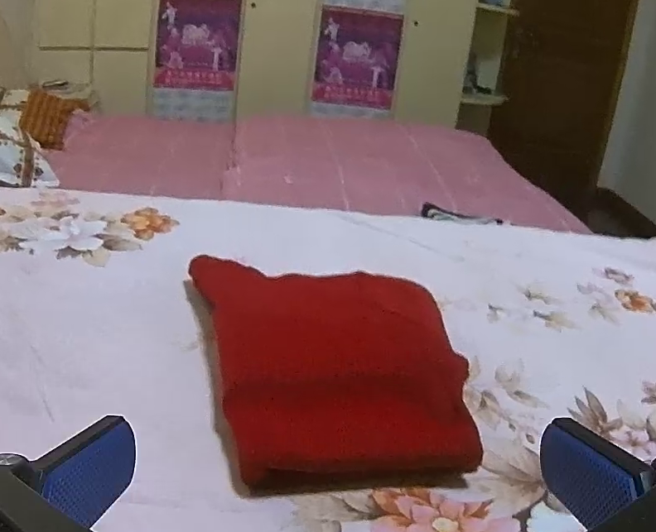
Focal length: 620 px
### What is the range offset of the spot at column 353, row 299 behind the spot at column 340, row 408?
0.15 m

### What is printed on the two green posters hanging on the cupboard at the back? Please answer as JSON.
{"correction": "The two posters are not green; they are mostly purple and pink.", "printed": "pale figures and lettering, too blurry to read"}

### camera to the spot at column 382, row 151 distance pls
2.07 m

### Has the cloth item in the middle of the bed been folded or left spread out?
It's folded up

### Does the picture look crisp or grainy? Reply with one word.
Grainy

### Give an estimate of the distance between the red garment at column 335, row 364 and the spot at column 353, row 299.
0.13 m

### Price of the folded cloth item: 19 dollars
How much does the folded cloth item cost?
19 dollars

